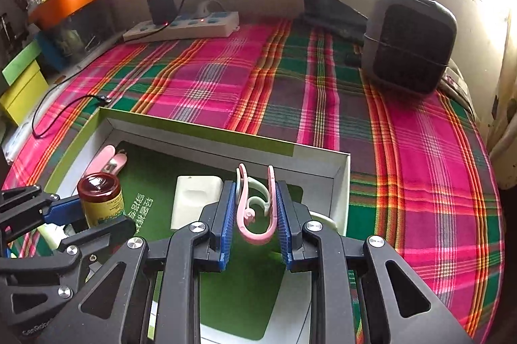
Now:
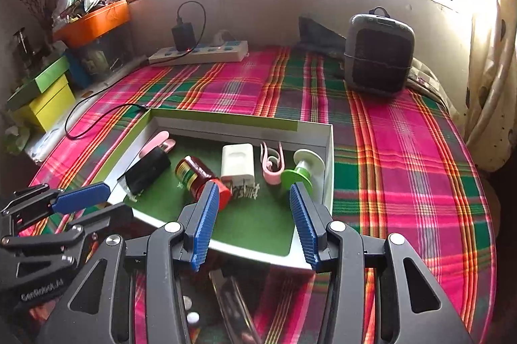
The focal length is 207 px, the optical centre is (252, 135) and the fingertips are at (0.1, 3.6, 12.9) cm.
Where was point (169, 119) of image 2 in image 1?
[124, 123]
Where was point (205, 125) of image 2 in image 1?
[168, 135]
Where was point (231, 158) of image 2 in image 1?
[186, 199]
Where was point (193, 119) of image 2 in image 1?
[152, 126]
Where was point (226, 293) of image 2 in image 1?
out of view
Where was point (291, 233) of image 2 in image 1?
[269, 308]
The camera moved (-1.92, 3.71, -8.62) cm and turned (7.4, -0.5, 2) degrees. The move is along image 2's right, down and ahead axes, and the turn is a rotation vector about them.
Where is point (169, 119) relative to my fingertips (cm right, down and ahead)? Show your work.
In image 1: (124, 123)
Lens distortion: too large to triangulate
Estimated depth ≈ 27.1 cm
Right of the camera ≈ -11.6 cm
Down from the camera ≈ -2.3 cm
From the fingertips = (right, down, depth) - fingertips = (-11.6, -2.3, 27.1) - (0.1, 3.6, 12.9) = (-11.7, -5.9, 14.2) cm
If I closed now, would that point be between the fingertips? no
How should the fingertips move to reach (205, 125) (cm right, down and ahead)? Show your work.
In image 1: (168, 135)
Lens distortion: too large to triangulate
Estimated depth ≈ 25.8 cm
Right of the camera ≈ -6.0 cm
Down from the camera ≈ -1.4 cm
From the fingertips = (right, down, depth) - fingertips = (-6.0, -1.4, 25.8) - (0.1, 3.6, 12.9) = (-6.1, -5.0, 12.9) cm
If I closed now, would that point be between the fingertips? no
